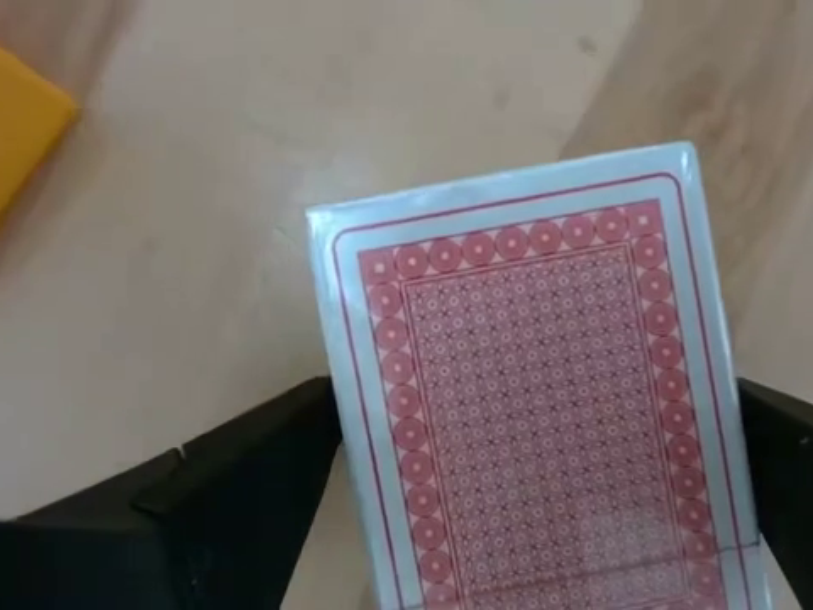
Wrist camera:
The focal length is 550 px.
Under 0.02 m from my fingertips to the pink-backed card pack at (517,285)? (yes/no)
No.
